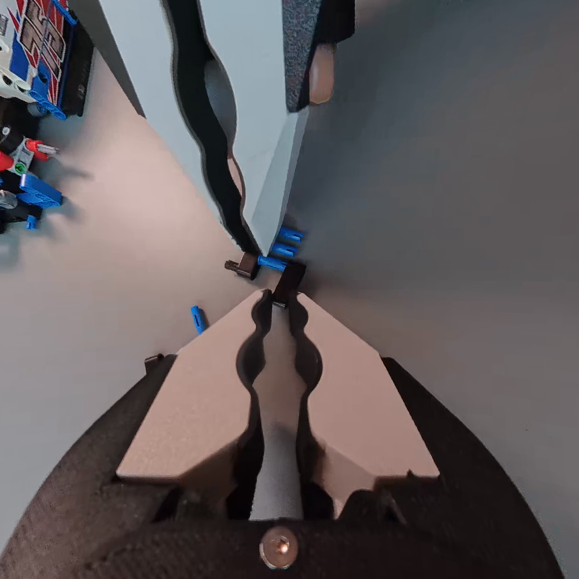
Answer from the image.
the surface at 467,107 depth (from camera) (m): 0.16
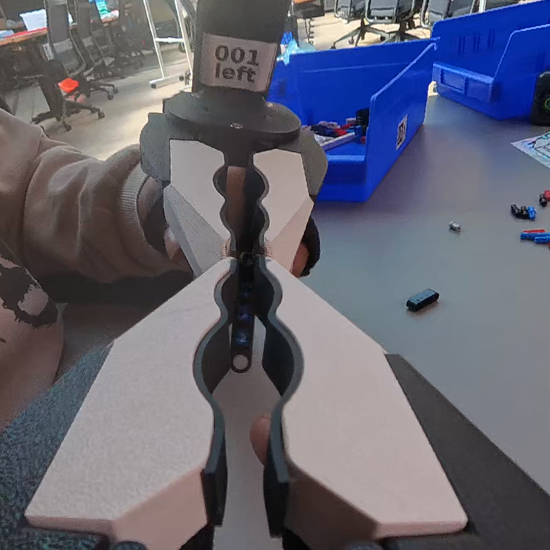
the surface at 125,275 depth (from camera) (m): 0.36
